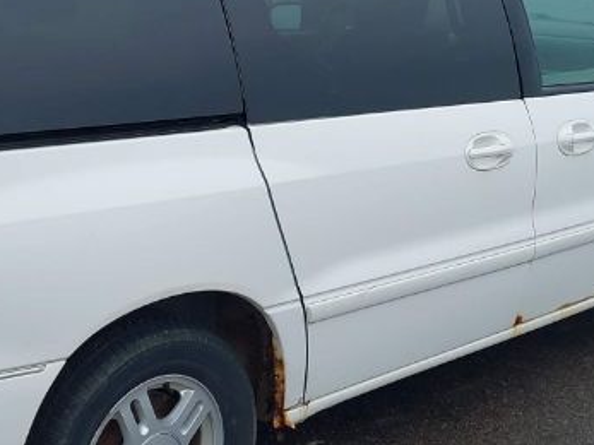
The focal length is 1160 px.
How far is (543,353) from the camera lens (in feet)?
15.9

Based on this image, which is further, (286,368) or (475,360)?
(475,360)

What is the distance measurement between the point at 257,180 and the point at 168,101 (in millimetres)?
316

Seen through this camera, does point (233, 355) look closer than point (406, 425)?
Yes

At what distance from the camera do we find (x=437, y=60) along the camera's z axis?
361 centimetres

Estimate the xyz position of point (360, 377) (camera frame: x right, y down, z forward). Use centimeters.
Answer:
(19, 46, 350)

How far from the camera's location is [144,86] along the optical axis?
281 centimetres

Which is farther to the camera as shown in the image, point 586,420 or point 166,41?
point 586,420

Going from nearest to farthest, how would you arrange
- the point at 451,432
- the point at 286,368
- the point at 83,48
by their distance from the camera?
the point at 83,48 → the point at 286,368 → the point at 451,432

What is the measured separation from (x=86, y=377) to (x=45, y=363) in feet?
0.50

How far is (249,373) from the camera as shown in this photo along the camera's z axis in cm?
327

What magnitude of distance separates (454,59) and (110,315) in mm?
1543

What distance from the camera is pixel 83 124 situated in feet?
8.75

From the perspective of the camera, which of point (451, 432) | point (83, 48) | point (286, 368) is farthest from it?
point (451, 432)

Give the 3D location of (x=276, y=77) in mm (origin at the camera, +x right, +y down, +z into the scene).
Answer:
(-56, -389, 3105)

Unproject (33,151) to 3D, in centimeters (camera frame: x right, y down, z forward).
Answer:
(-59, -16, 256)

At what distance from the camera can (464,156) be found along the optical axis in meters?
3.58

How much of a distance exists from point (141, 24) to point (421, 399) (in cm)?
205

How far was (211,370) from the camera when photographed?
299cm

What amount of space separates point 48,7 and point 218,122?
531 millimetres

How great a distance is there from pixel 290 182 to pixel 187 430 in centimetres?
70

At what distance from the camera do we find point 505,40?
3849 millimetres

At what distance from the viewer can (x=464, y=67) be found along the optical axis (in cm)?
369
